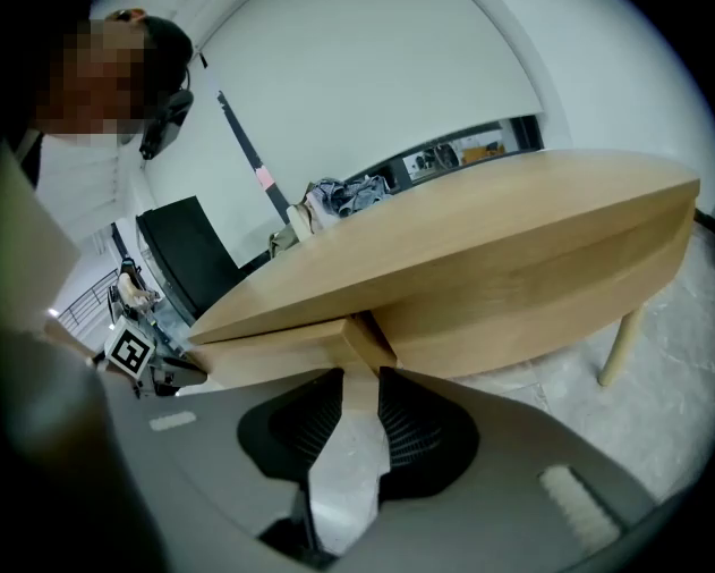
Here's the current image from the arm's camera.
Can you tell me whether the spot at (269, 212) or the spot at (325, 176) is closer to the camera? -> The spot at (325, 176).
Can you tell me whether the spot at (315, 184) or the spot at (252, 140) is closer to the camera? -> The spot at (315, 184).
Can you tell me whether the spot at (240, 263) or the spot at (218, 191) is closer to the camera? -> The spot at (218, 191).
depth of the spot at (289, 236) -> Around 101.7 centimeters.
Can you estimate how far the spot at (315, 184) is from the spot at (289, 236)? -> roughly 39.8 centimeters
